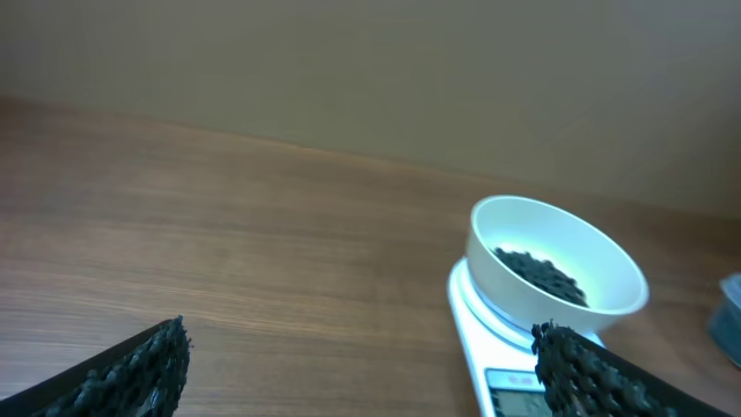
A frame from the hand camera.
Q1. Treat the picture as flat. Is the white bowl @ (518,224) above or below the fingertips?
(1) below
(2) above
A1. 2

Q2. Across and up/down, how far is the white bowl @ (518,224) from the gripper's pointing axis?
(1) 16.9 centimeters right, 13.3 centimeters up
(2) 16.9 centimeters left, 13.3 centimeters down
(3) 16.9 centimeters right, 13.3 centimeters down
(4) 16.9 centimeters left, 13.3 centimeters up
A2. 3

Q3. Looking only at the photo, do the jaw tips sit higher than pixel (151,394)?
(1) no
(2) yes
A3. 2

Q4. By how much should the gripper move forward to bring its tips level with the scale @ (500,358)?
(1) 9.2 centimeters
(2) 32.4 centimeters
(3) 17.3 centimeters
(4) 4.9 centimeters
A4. 3

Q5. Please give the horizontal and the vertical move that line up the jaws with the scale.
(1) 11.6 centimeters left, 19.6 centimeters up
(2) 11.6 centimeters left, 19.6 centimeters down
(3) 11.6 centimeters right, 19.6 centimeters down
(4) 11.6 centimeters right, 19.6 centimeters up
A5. 3

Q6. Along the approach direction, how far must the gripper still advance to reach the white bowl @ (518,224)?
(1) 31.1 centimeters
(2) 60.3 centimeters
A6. 1

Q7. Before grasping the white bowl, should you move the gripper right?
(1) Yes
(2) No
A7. 1

